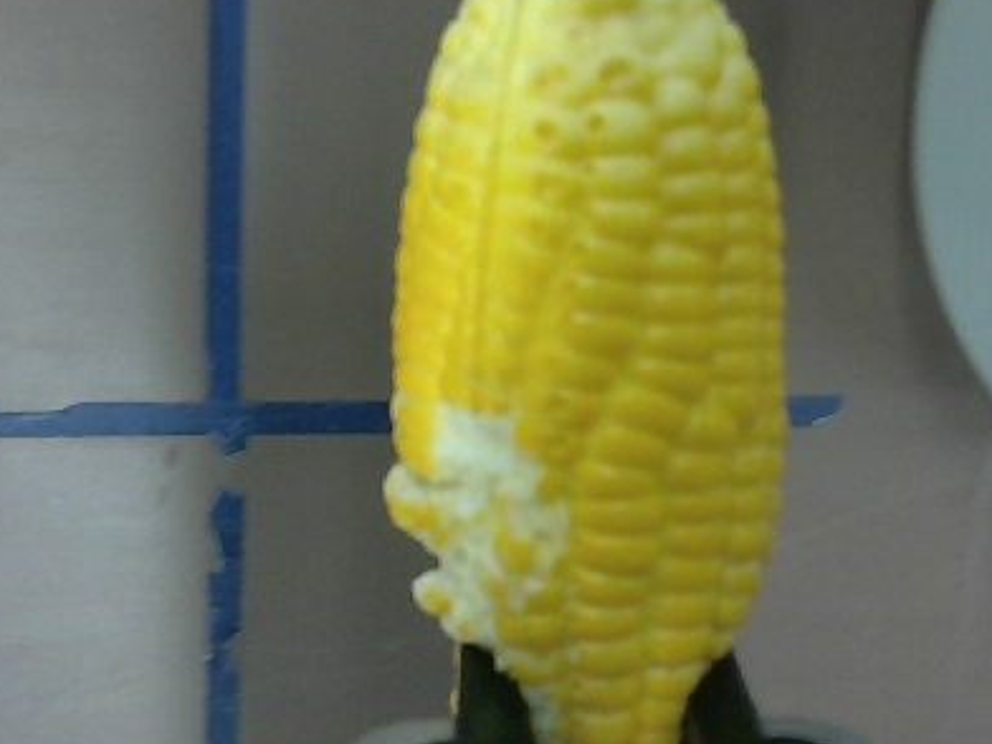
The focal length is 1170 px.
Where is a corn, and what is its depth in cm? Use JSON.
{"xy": [585, 474], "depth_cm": 12.6}
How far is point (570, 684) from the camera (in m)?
0.131
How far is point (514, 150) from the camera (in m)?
0.125
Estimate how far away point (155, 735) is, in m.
0.354
